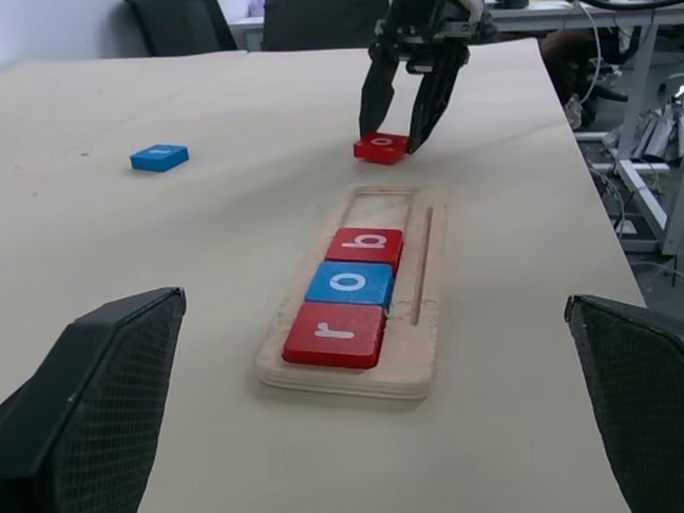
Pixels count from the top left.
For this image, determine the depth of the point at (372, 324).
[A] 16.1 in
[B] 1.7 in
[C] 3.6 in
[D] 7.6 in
D
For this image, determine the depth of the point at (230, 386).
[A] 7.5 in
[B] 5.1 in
A
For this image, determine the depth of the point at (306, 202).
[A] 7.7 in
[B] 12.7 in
B
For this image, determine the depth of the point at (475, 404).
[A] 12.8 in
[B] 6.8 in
B
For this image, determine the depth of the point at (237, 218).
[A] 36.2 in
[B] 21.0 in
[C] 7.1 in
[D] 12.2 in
D
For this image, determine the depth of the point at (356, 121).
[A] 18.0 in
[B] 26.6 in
A
